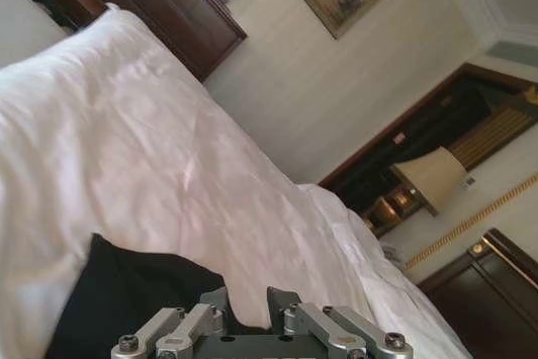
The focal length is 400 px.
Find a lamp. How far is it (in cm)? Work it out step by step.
Position in the image: (433, 174)
Opposite edges: (415, 189), (452, 155)
Size in the image = √((452 - 415)² + (189 - 155)²) = 50 px
Physical size ≈ 31.8 cm
Distance = focal length × physical size / size in the image = 400 × 31.8 / 50 = 254.4 cm
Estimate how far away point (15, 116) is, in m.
0.456
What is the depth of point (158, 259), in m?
0.458
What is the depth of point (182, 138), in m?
0.849
